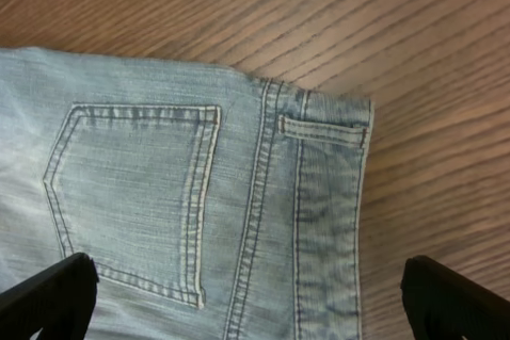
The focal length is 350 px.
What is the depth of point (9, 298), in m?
0.067
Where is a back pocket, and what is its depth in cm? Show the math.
Position in the image: (127, 171)
Endpoints: (119, 282), (135, 106)
Apparent size = sqrt((135 - 119)^2 + (282 - 106)^2) = 177 px
True size ≈ 13.1 cm
Depth = focal length * true size / apparent size = 350 * 13.1 / 177 = 25.9 cm
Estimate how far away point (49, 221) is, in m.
0.264
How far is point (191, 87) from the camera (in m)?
0.237
